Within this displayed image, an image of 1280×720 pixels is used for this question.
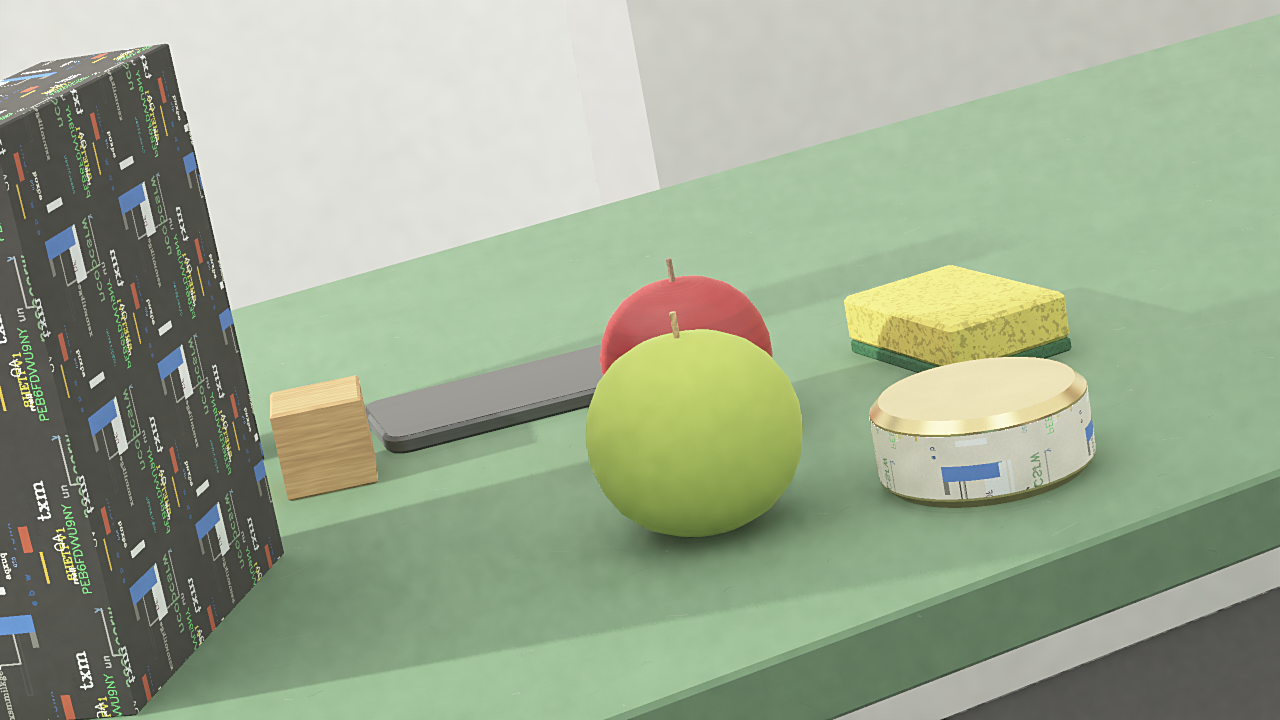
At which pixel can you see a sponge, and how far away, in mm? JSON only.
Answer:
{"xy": [956, 320], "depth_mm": 1151}

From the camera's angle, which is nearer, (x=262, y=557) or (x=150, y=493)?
(x=150, y=493)

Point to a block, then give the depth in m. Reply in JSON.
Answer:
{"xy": [323, 438], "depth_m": 1.156}

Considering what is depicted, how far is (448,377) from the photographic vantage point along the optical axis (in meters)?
1.32

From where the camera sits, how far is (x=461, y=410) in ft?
4.01

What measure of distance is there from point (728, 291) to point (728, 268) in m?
0.30

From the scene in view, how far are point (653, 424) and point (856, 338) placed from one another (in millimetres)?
260

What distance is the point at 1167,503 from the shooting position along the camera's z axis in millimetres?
966

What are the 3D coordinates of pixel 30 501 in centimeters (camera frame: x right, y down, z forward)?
(-21.4, 5.0, 92.7)

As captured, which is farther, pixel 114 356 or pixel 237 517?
pixel 237 517

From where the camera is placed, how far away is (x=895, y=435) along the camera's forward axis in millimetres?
1004

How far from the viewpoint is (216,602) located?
102.1cm

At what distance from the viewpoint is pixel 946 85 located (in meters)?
2.84

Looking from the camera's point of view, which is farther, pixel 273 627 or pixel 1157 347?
pixel 1157 347

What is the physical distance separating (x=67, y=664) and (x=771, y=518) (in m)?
0.27

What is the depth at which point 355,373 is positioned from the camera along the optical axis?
1357 millimetres

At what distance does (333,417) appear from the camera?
1.15 metres

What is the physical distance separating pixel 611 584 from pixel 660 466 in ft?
0.16

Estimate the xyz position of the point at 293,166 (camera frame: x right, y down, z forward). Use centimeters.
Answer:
(-45.7, -25.5, 347.2)
